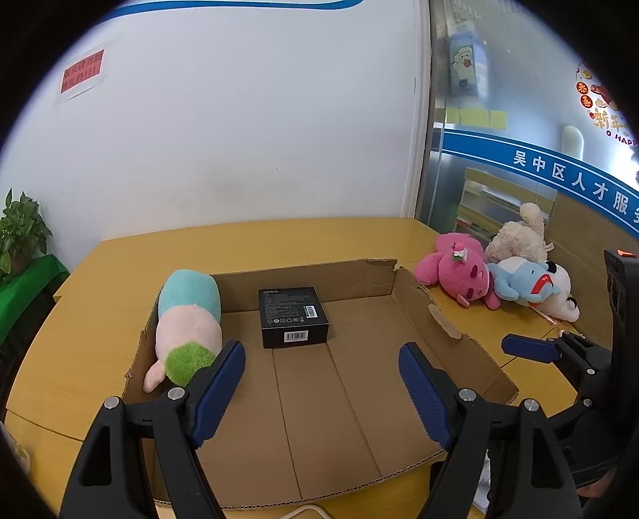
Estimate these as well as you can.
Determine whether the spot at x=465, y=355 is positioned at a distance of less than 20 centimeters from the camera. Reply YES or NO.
NO.

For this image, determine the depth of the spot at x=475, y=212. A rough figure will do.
Approximately 79 centimeters.

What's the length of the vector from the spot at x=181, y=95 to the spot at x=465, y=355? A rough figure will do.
Approximately 101 centimeters.

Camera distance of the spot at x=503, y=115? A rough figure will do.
Approximately 53 centimeters.

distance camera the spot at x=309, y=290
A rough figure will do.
Approximately 43 centimeters.

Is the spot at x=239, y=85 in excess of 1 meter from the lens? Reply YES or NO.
NO.

